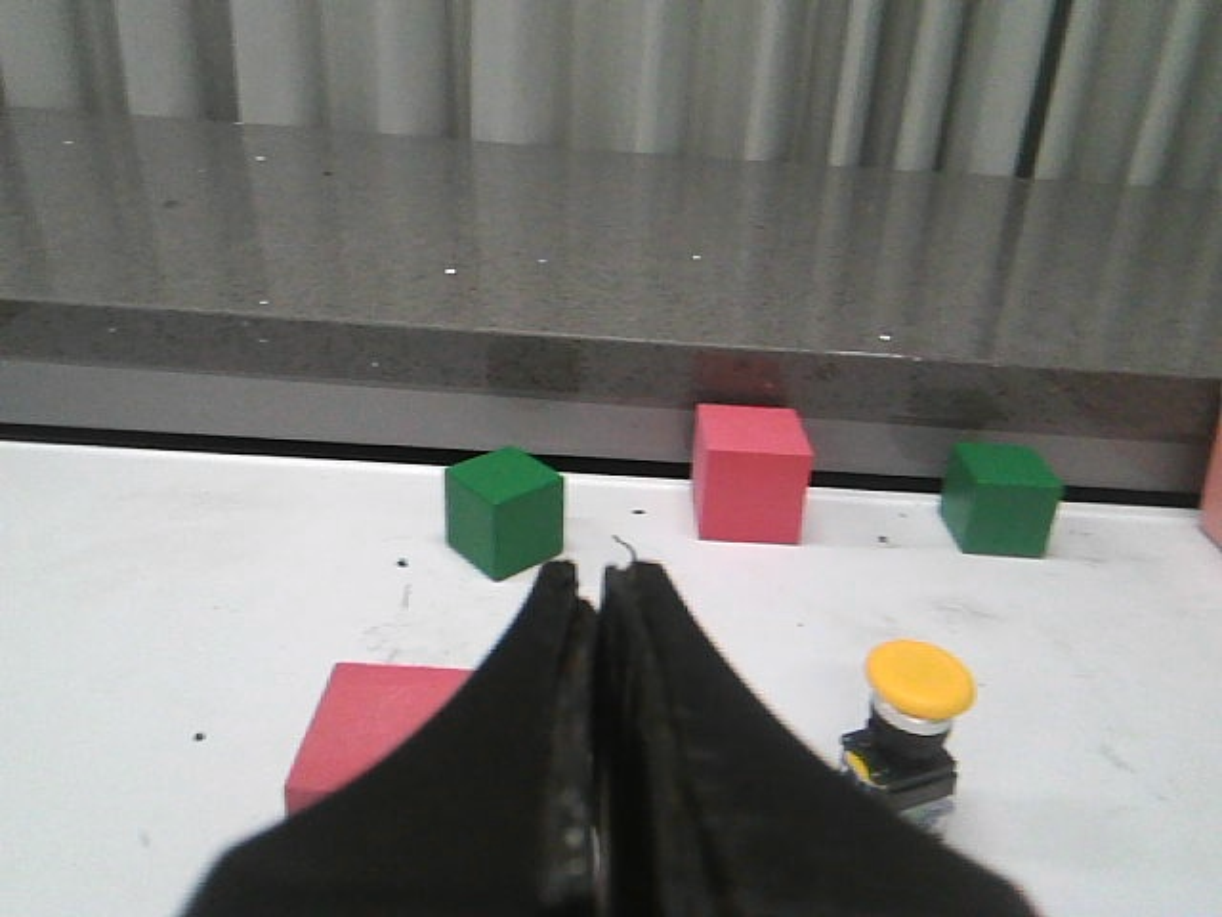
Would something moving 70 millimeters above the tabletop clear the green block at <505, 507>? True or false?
true

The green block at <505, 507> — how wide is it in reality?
around 61 millimeters

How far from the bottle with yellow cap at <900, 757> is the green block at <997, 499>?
around 234 millimeters

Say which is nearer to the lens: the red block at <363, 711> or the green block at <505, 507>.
the red block

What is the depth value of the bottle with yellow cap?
around 342 millimeters

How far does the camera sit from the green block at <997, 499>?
around 533 millimeters

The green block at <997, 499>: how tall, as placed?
around 48 millimeters

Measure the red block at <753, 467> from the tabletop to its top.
around 60 millimeters

